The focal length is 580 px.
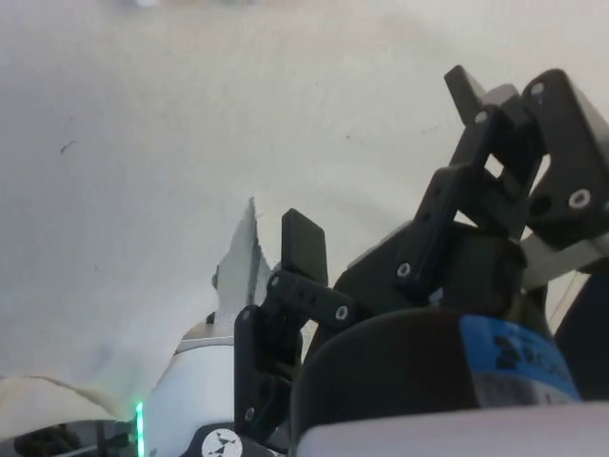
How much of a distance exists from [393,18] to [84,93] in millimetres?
235

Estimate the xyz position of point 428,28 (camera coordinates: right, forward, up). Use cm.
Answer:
(9.4, 44.8, 16.2)

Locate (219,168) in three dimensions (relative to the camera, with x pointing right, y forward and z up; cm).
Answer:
(-7.3, 48.8, 5.9)

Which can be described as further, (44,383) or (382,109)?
(44,383)

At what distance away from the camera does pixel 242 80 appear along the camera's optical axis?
17.41 inches

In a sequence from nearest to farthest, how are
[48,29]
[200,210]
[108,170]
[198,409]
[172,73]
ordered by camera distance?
[48,29]
[172,73]
[108,170]
[200,210]
[198,409]

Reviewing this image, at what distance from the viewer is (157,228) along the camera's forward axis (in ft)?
1.688

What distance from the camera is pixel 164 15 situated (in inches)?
15.74

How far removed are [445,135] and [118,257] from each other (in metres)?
0.314

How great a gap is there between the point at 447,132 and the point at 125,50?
27.7cm

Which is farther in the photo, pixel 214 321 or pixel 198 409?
pixel 214 321

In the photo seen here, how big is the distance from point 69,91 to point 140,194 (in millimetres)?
101

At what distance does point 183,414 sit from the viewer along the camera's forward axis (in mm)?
571

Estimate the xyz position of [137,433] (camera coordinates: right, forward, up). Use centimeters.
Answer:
(-17.1, 58.9, -19.7)

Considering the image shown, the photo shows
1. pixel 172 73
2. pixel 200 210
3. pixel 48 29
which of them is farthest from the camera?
pixel 200 210

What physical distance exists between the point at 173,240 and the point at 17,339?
189 millimetres

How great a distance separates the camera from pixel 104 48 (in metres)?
0.405

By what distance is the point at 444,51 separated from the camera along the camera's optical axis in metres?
0.465

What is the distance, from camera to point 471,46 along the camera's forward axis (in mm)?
466

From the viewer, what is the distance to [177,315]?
57.9cm

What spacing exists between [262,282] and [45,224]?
209 mm

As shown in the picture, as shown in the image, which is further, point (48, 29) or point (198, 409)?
point (198, 409)

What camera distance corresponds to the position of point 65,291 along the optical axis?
53.8cm
